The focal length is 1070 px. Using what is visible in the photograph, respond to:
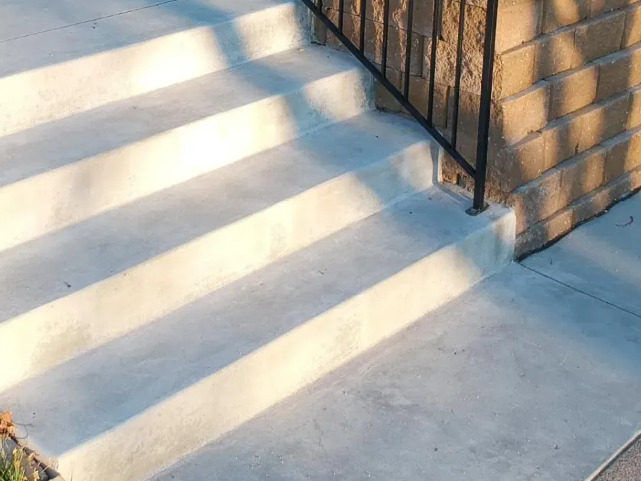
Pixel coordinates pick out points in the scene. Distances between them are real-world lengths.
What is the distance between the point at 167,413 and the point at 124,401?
119 mm

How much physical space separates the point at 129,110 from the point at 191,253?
2.25 ft

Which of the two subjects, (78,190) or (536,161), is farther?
(536,161)

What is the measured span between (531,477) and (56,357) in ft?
4.43

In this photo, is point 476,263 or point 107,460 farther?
point 476,263

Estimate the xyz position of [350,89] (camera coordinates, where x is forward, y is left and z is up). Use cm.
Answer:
(411, -11, 58)

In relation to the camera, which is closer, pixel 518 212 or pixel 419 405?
pixel 419 405

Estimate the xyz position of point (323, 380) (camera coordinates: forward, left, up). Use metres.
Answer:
(3.32, -0.01, -0.43)

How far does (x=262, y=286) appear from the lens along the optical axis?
3402mm

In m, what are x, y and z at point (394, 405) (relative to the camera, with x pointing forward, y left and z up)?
(3.21, -0.22, -0.49)

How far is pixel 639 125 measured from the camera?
458 cm

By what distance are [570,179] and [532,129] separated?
0.34 m

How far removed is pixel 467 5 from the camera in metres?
3.67

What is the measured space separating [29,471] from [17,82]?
1.37m

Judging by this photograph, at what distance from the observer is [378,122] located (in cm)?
413

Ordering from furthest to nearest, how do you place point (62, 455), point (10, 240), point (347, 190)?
point (347, 190)
point (10, 240)
point (62, 455)

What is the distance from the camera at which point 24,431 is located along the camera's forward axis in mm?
2711

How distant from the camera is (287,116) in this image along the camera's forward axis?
3.90 m

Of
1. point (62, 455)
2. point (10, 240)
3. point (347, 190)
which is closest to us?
point (62, 455)

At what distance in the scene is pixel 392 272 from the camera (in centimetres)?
350

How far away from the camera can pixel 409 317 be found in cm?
362

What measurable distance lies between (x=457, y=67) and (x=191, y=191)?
1.02 metres

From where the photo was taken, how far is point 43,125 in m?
3.54
